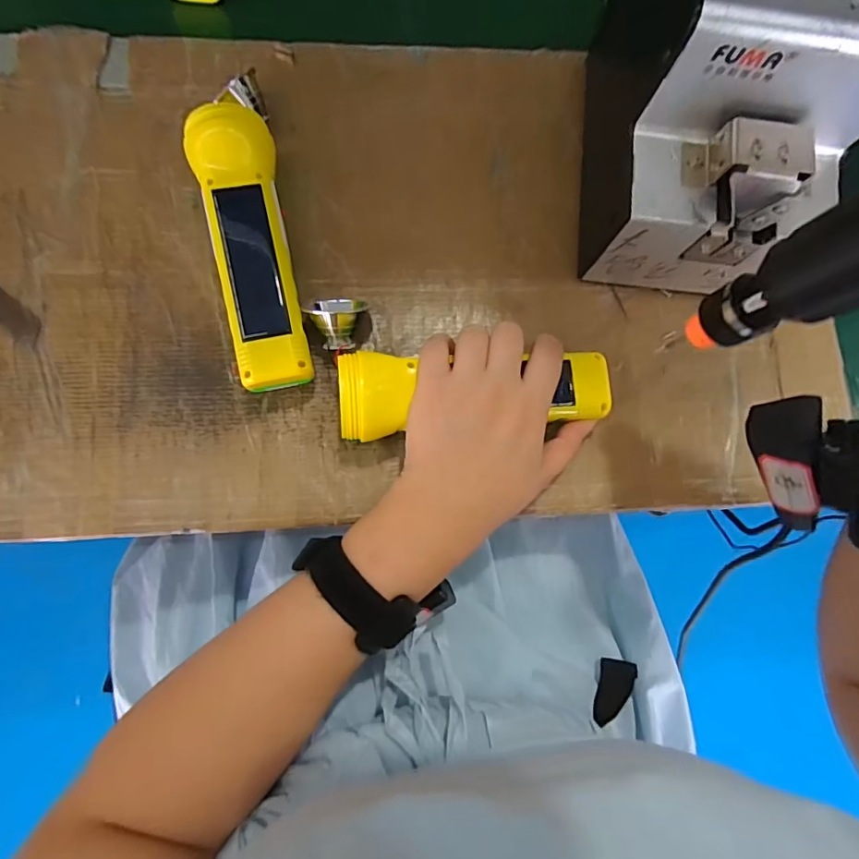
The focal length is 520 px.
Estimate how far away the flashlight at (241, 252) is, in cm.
32.0
